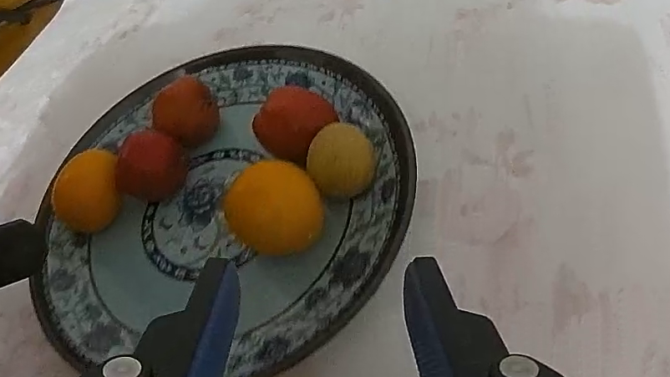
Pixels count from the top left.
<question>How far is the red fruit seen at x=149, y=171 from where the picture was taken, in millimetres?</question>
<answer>The camera is 207 millimetres from the red fruit seen at x=149, y=171.</answer>
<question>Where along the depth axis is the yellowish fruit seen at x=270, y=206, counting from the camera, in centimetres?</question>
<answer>The depth is 18 centimetres.</answer>
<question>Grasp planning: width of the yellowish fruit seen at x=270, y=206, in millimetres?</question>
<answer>Around 35 millimetres, I'd say.</answer>
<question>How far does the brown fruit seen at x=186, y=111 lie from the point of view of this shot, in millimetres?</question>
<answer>227 millimetres, roughly.</answer>
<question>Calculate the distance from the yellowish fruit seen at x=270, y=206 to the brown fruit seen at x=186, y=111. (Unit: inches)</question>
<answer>About 3 inches, straight-line.</answer>
